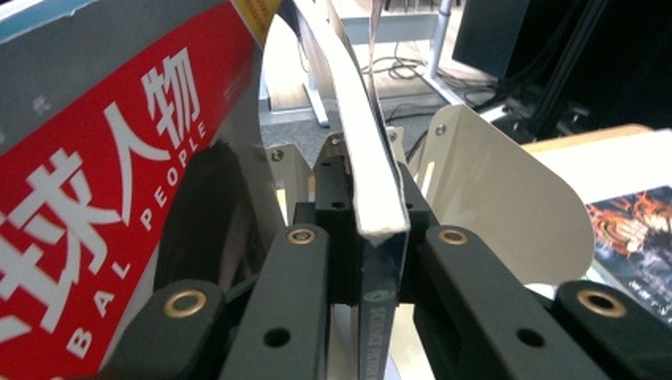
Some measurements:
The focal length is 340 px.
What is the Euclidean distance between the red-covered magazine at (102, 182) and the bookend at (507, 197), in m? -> About 0.24 meters.
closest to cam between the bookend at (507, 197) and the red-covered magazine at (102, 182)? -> The closer one is the red-covered magazine.
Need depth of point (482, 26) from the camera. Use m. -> Around 1.84 meters.
